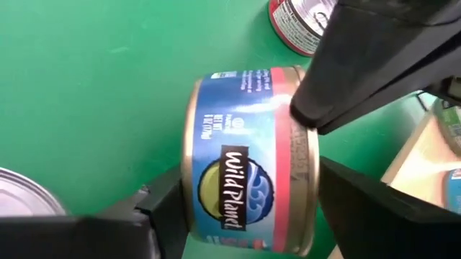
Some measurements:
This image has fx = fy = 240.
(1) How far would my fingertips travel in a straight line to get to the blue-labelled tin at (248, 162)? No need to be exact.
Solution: 0.03 metres
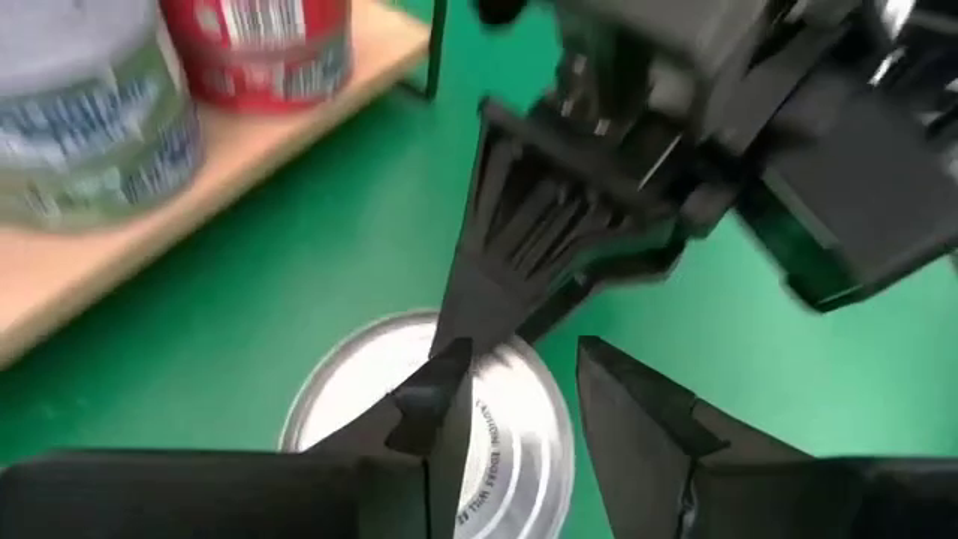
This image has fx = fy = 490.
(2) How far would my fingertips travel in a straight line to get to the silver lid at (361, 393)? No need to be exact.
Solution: 0.06 metres
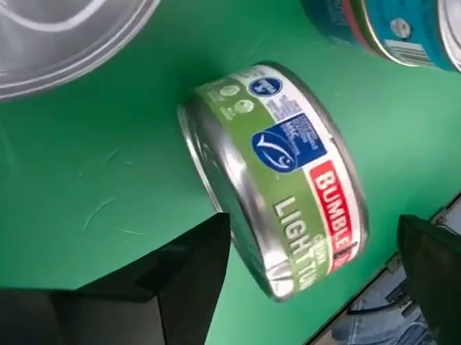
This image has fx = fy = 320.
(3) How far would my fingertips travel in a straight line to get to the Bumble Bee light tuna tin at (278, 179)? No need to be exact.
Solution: 0.03 metres
